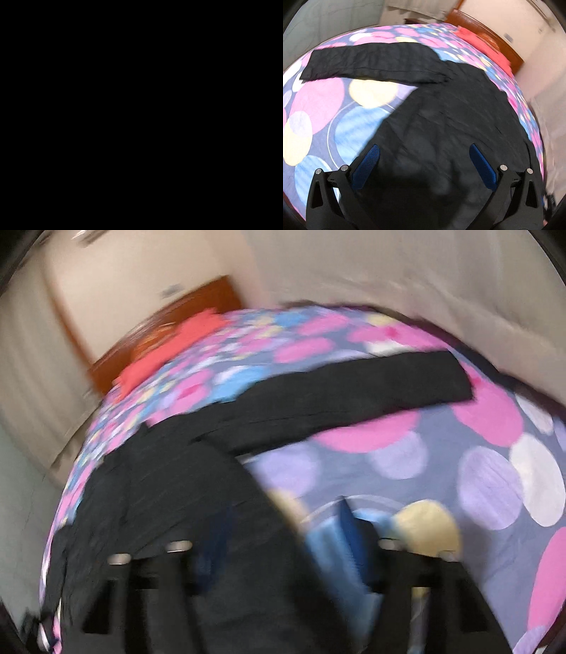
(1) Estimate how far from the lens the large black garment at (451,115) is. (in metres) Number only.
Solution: 0.206
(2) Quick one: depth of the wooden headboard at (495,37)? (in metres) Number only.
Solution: 1.097
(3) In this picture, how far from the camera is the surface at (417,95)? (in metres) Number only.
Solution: 0.206
